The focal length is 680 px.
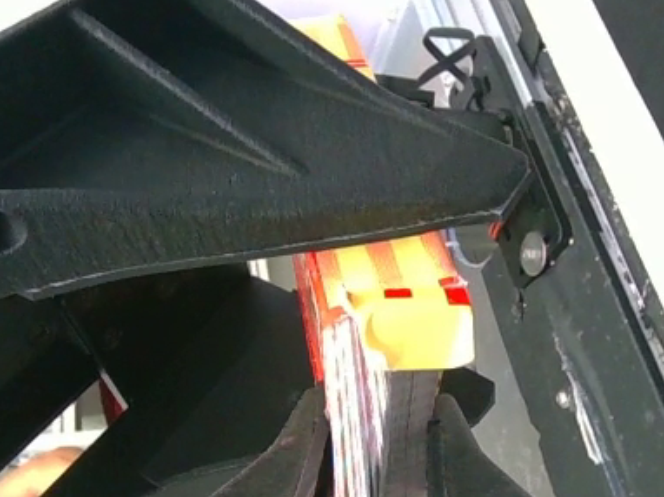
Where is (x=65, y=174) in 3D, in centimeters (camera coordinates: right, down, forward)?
(-4.2, -1.1, 11.5)

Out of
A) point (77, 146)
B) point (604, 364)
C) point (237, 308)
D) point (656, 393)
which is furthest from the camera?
point (604, 364)

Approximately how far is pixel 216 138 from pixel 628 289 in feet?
1.09

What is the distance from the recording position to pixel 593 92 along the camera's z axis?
1.352ft

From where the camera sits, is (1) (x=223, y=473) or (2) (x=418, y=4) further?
(2) (x=418, y=4)

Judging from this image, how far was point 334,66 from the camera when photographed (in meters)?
0.12

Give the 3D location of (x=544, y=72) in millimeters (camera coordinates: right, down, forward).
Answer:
(146, -121, 465)

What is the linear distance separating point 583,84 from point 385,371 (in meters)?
0.38

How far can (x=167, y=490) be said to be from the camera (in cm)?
15.5

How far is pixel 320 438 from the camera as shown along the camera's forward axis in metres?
0.11

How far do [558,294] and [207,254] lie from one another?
0.38 metres

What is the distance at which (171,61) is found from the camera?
0.13 metres

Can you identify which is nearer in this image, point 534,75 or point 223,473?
point 223,473

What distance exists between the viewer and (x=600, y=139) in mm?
405

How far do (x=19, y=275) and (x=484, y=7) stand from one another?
51.2cm

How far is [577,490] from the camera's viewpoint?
1.351 ft

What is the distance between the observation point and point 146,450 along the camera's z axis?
16.2 centimetres

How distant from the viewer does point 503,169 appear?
10.9 centimetres

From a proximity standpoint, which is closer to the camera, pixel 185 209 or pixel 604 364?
pixel 185 209

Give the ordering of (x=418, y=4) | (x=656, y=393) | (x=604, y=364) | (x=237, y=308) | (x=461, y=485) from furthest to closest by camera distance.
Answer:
(x=418, y=4) > (x=604, y=364) > (x=656, y=393) > (x=237, y=308) > (x=461, y=485)

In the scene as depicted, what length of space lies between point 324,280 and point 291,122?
29 mm

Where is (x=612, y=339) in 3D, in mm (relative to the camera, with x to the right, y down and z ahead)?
(169, 54, 390)

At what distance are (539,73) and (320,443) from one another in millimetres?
421
